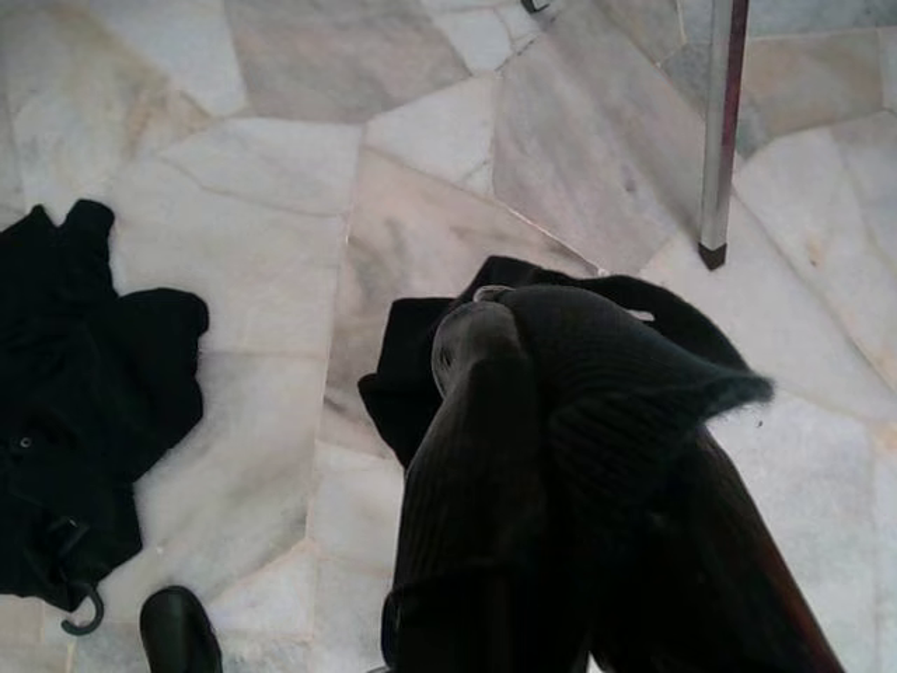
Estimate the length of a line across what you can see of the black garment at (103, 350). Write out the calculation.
True size ≈ 45.0 cm
Endpoints: (103, 206), (103, 578)
Size in the image = 578 - 206 = 372 px
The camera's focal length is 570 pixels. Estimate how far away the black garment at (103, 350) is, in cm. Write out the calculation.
Depth = focal length * true size / size in the image = 570 * 45.0 / 372 = 69.0 cm
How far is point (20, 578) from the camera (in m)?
0.62
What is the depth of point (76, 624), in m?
0.63
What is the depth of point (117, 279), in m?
0.71
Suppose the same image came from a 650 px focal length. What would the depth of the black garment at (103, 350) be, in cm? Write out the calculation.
Depth = focal length * true size / size in the image = 650 * 45.0 / 372 = 78.6 cm
